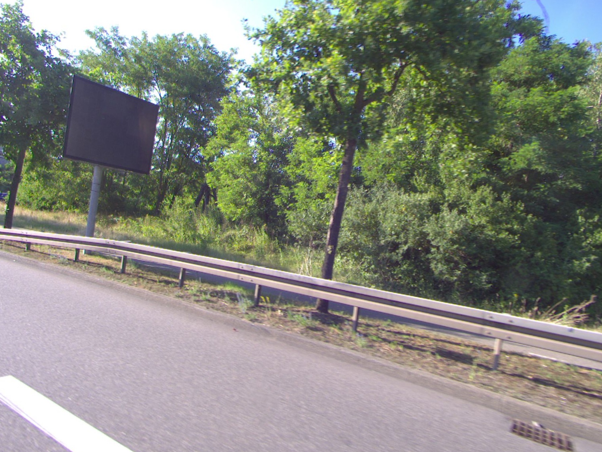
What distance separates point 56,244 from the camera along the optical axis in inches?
395

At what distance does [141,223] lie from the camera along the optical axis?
22.3 meters

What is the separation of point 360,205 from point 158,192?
21588 millimetres

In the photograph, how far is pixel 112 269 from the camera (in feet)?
31.8

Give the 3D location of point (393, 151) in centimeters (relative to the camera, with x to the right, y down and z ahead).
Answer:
(136, -105, 580)

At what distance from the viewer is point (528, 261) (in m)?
10.9

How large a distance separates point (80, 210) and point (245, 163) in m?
17.7

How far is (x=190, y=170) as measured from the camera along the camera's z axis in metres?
33.2

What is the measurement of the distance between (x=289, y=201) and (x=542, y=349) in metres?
13.6

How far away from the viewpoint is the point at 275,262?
15235 millimetres

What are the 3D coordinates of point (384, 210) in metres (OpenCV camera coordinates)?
(2.75, -0.47, 12.93)

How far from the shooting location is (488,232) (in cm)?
1103

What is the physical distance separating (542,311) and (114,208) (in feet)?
96.7

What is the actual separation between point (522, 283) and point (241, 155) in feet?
40.4

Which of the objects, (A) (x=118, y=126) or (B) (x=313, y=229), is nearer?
(A) (x=118, y=126)

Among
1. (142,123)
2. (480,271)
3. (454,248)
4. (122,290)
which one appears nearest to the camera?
(122,290)

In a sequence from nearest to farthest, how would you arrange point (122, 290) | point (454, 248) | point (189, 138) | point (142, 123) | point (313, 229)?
point (122, 290)
point (454, 248)
point (142, 123)
point (313, 229)
point (189, 138)

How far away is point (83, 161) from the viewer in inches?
419

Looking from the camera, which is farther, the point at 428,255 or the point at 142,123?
the point at 142,123

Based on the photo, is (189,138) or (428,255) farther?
(189,138)

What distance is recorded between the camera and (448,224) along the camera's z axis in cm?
1021

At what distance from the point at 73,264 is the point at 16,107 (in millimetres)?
6436

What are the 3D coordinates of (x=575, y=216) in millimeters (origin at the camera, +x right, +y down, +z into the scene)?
(8125, -278, 11731)
